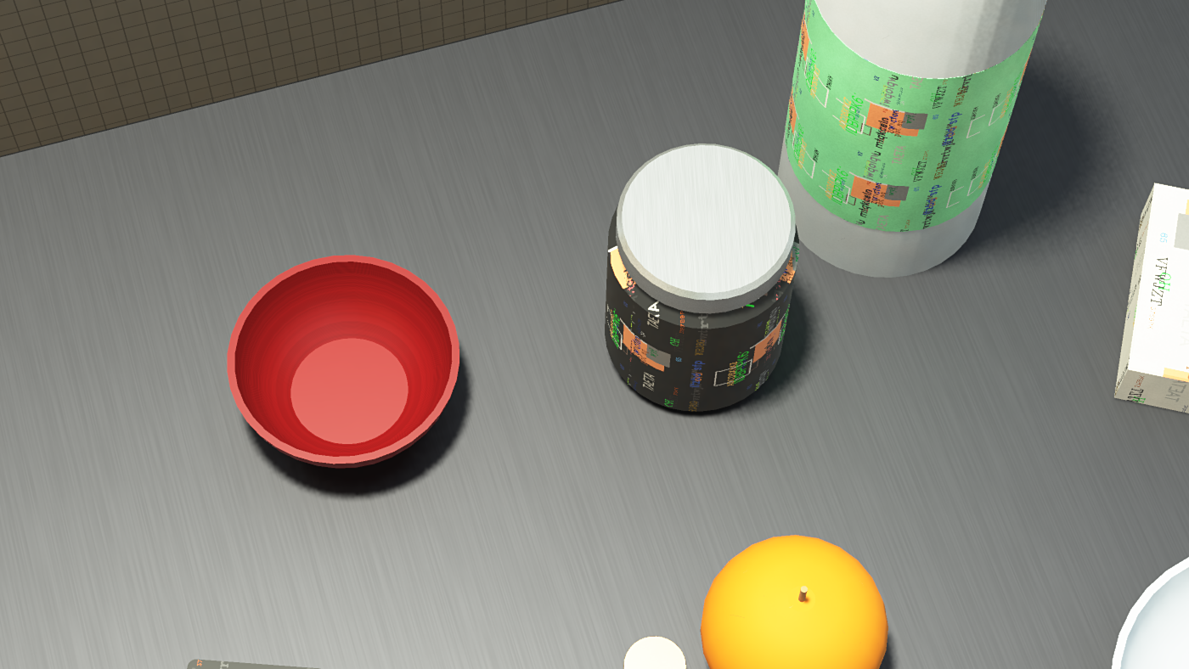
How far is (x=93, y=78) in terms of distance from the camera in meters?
1.415

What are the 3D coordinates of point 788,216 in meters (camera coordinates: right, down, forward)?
(0.074, -0.045, 0.921)

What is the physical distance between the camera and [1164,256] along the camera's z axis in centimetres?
99.7

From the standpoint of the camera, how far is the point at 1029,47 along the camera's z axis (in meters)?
0.907

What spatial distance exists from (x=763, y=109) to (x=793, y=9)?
2.13 inches

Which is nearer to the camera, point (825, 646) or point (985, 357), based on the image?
point (825, 646)

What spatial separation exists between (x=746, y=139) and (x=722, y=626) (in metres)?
0.248

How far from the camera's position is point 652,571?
96.3 cm

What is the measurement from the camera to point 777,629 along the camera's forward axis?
0.887 m

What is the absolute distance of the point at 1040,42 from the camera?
3.536 feet

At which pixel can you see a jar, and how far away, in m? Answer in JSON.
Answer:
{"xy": [700, 277], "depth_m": 0.908}

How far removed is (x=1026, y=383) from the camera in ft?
3.289

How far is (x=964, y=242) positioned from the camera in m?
1.031

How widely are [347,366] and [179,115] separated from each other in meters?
0.145

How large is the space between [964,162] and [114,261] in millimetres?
356

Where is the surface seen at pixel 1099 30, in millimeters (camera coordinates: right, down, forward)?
(225, -135, 1081)

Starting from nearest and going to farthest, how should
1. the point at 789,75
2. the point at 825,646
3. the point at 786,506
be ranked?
the point at 825,646 < the point at 786,506 < the point at 789,75

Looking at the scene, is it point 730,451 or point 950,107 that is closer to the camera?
point 950,107
